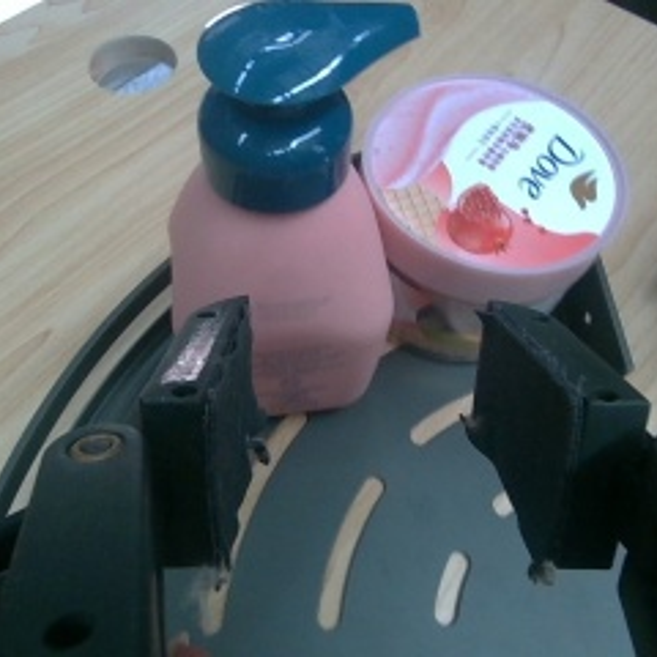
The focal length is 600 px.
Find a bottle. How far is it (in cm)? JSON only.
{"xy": [275, 220], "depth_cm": 15.2}
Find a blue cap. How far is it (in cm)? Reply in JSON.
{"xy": [286, 50], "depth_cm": 12.8}
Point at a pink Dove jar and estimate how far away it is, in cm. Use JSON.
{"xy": [494, 182], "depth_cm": 21.0}
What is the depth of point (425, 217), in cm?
20.2
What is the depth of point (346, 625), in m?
0.20
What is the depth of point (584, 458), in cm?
7.5
